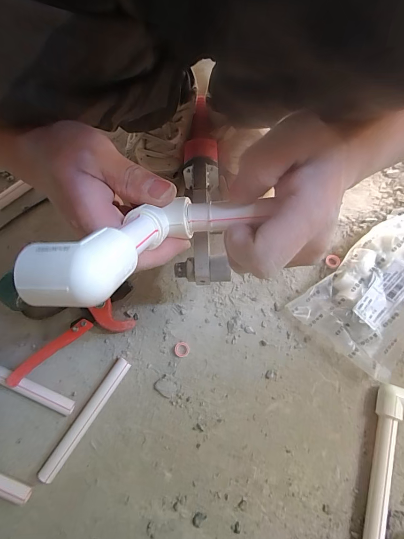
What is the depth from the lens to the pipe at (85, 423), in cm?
40.2
